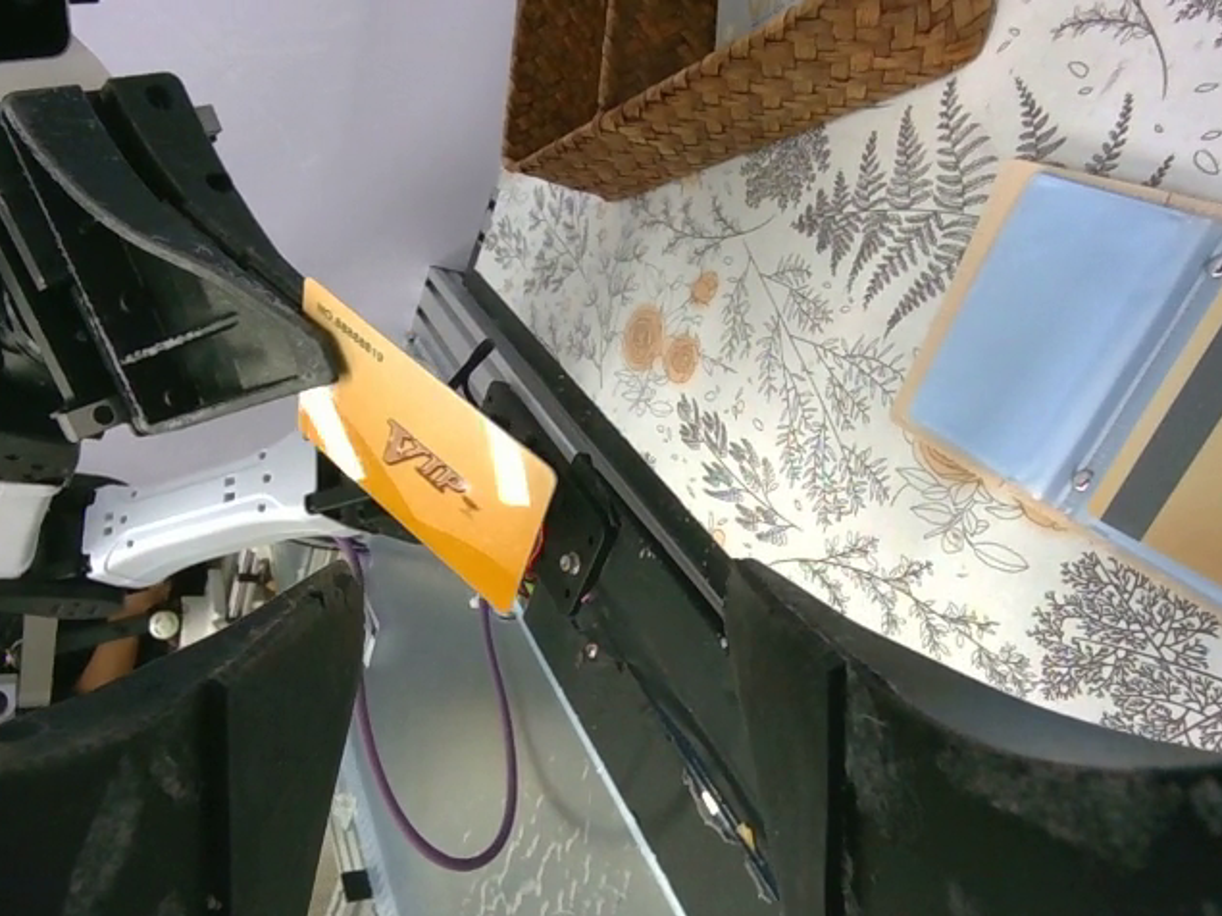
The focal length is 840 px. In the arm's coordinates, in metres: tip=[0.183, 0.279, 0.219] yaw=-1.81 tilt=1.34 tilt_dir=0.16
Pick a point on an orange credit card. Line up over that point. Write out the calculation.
Orange credit card: at (453, 476)
Where the gripper would land: (1141, 607)
Gap right in the image ≈ -0.053 m
Gap up in the image ≈ 0.029 m
Image right, in the arm's axes = (cos(yaw), sin(yaw)) = (cos(-1.81), sin(-1.81)) = (-0.237, -0.972)
Image up, in the arm's axes = (-sin(yaw), cos(yaw)) = (0.972, -0.237)
Move = gap right · image right + gap up · image up = -0.053 · (-0.237, -0.972) + 0.029 · (0.972, -0.237) = (0.041, 0.045) m
New position = tip + move = (0.183, 0.279) + (0.041, 0.045) = (0.224, 0.324) m
Length of the move = √(0.041² + 0.045²) = 0.061 m
Lined up already (within 0.02 m)? 0.061 ≥ 0.02, so no
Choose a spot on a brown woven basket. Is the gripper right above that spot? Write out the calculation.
Brown woven basket: at (605, 135)
Where the gripper would land: (1141, 607)
Gap right in the image ≈ -0.169 m
Gap up in the image ≈ 0.241 m
Image right, in the arm's axes = (cos(yaw), sin(yaw)) = (cos(-1.81), sin(-1.81)) = (-0.237, -0.972)
Image up, in the arm's axes = (-sin(yaw), cos(yaw)) = (0.972, -0.237)
Move = gap right · image right + gap up · image up = -0.169 · (-0.237, -0.972) + 0.241 · (0.972, -0.237) = (0.274, 0.107) m
New position = tip + move = (0.183, 0.279) + (0.274, 0.107) = (0.457, 0.386) m
Length of the move = √(0.274² + 0.107²) = 0.294 m
Lined up (within 0.02 m)? 0.294 ≥ 0.02, so no
